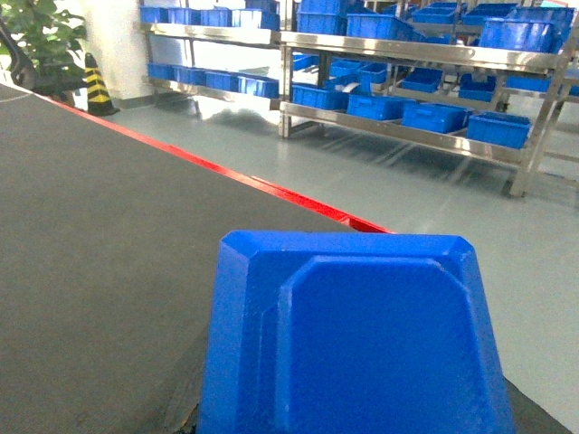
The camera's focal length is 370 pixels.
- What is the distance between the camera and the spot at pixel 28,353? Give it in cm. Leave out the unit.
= 33.3
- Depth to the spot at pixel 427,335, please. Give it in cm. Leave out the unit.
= 6.4
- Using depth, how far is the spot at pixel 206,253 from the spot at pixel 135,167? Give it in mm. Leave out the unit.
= 361
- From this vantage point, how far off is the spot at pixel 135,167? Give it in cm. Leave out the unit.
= 73.8
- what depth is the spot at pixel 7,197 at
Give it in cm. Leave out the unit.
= 60.8
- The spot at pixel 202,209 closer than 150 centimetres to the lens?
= yes
